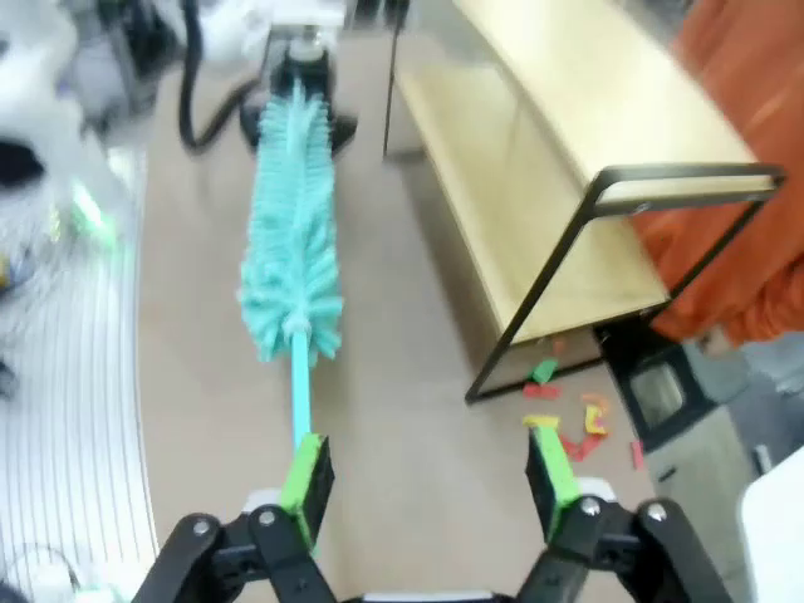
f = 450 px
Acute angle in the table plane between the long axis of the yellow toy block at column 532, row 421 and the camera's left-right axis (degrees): 1
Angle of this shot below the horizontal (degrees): 62
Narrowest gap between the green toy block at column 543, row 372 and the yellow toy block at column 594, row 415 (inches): 2.4
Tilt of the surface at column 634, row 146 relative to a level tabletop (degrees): 1
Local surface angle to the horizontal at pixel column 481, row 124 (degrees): 1
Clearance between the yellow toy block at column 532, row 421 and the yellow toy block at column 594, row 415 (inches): 1.3
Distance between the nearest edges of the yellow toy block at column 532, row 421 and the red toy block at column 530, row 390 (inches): 0.9
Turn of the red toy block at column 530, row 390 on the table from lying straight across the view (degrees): 5
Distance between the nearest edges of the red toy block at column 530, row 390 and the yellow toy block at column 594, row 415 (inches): 1.5
